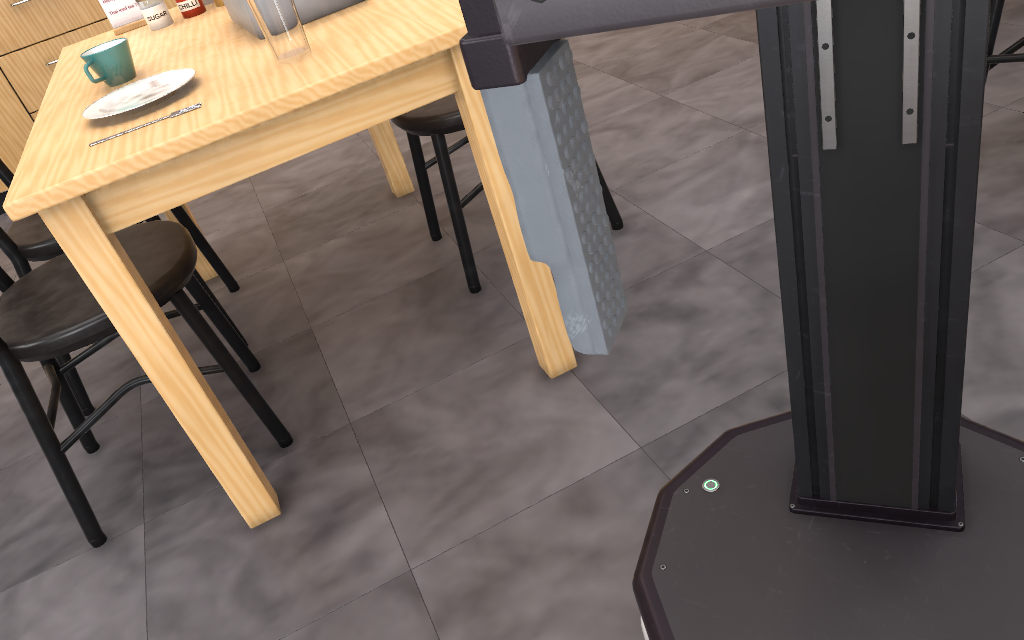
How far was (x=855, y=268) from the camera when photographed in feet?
2.414

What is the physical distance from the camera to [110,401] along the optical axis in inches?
61.64

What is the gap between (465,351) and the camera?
1.845m

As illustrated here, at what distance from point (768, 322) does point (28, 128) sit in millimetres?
3302

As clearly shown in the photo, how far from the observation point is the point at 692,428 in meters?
1.465

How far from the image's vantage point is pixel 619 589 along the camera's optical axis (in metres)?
1.234

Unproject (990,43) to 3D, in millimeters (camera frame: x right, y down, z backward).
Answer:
(1037, -599, -1753)

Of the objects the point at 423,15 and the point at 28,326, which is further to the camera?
the point at 28,326

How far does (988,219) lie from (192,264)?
165.0 centimetres

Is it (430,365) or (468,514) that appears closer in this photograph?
(468,514)

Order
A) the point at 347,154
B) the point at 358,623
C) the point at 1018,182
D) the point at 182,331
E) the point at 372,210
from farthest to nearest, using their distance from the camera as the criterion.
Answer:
1. the point at 347,154
2. the point at 372,210
3. the point at 182,331
4. the point at 1018,182
5. the point at 358,623

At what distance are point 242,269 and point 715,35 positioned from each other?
1951mm

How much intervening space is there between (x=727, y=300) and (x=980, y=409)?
548mm

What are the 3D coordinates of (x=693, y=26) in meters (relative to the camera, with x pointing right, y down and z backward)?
(0.727, -1.176, -3.240)

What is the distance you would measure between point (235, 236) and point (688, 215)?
1.541 metres

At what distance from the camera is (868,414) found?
83.3cm

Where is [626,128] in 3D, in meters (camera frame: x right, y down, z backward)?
(0.370, -0.618, -2.609)

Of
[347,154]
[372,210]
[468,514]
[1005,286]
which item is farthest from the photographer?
[347,154]

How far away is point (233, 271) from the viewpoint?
251.8cm

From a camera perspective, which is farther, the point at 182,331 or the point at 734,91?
the point at 734,91

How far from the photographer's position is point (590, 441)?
59.32 inches

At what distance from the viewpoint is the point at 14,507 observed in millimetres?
1817

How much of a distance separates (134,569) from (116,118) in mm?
842
